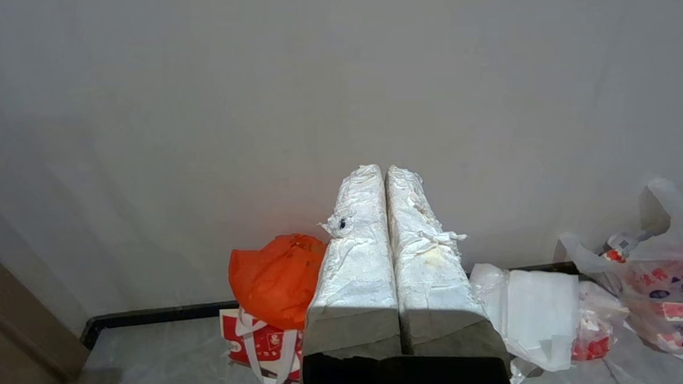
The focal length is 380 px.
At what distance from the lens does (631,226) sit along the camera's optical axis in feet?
2.868

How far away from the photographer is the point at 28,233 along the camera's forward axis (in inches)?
31.23

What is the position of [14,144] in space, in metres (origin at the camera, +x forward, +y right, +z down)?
(0.666, -0.567, -0.083)

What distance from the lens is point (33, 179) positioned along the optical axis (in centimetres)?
71.2

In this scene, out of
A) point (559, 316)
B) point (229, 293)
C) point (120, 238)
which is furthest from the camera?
point (229, 293)

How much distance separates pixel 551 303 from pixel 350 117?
0.548 m

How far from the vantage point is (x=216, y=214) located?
0.786 metres

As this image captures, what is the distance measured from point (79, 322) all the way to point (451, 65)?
3.366 feet

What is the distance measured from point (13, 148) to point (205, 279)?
44.6 cm

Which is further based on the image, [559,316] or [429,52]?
[559,316]

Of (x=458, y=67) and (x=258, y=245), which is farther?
(x=258, y=245)

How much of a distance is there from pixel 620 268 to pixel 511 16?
61.9 centimetres

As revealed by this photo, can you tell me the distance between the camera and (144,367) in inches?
34.83

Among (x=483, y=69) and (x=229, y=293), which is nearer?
(x=483, y=69)

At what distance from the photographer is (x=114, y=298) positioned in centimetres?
93.5

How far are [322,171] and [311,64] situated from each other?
20.6 cm

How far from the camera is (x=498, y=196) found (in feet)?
2.612

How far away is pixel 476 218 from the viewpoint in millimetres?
831

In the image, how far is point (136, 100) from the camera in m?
0.630

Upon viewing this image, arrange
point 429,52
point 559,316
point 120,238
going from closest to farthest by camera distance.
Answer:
point 429,52
point 559,316
point 120,238

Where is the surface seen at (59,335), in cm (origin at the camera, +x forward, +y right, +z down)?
(85.4, -63.8, 32.4)

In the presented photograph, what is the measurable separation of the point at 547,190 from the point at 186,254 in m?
0.803

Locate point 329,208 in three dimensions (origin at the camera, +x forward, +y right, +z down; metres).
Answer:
(0.791, -0.026, 0.035)
